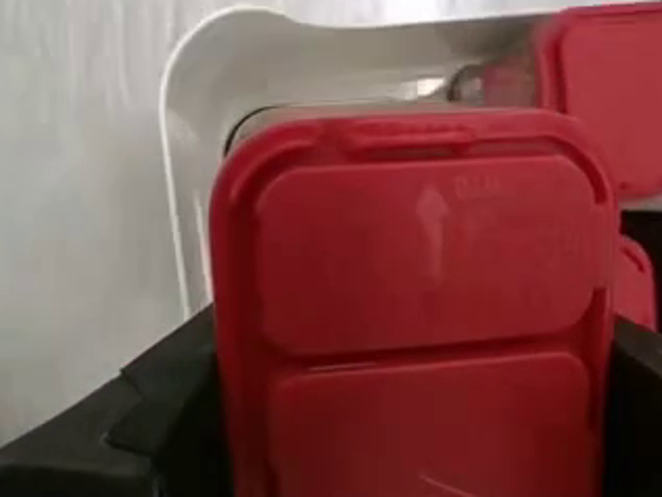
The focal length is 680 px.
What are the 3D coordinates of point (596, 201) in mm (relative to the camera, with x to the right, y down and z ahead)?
(29, -5, 74)

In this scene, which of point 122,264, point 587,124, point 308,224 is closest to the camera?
point 308,224

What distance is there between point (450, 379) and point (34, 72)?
196mm

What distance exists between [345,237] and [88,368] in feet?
0.609

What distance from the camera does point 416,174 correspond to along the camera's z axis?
2.78 inches

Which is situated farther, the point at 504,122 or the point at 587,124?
the point at 587,124

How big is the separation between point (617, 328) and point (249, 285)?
1.92 inches

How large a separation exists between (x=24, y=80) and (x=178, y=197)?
6.3 cm

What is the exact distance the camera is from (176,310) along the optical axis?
0.234m

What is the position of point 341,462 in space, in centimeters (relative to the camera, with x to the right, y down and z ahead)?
(0.1, 2.4, 7.7)

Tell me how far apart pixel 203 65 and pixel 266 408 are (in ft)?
0.573

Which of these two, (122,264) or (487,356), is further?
(122,264)

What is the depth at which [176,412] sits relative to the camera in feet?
0.221

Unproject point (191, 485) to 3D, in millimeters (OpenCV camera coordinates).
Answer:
(-14, 24, 72)

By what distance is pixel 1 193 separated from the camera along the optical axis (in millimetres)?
223

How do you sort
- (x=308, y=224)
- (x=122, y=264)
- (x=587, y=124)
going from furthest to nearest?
(x=122, y=264), (x=587, y=124), (x=308, y=224)

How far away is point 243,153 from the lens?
2.81 inches

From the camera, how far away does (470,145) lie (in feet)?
0.237

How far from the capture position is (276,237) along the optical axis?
0.071 metres

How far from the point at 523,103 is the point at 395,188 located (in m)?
0.105

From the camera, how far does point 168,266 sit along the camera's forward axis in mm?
232

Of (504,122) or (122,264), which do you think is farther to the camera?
(122,264)

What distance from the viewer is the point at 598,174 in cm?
7.4
